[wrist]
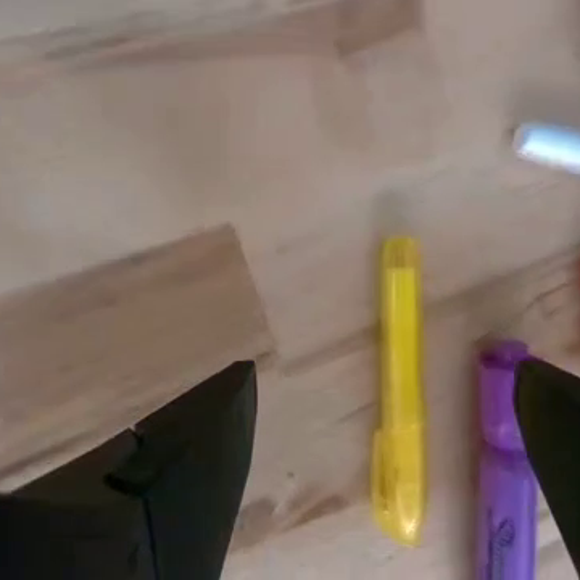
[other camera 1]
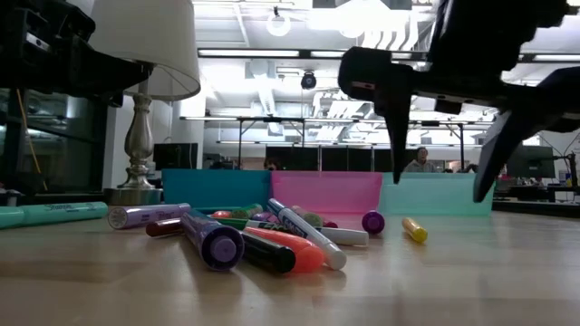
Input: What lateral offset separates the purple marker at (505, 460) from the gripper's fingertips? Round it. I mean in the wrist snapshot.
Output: right: 4 cm
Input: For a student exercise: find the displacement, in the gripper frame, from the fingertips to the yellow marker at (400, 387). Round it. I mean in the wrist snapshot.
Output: right: 0 cm, down: 2 cm and forward: 3 cm
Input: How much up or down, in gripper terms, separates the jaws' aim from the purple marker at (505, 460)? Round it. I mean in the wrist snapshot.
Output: down: 4 cm
